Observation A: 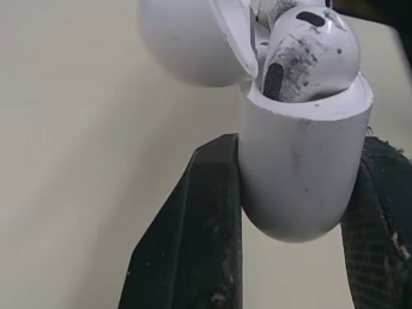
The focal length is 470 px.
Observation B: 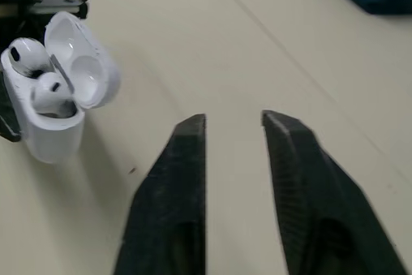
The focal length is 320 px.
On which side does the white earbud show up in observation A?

Right.

